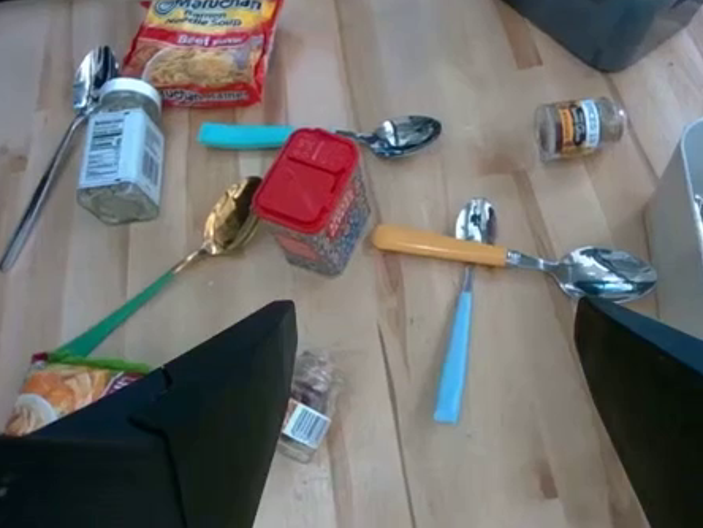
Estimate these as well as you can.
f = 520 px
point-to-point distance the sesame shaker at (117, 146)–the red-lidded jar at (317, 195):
177 millimetres
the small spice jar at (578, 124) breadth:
38 millimetres
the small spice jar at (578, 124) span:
62 millimetres
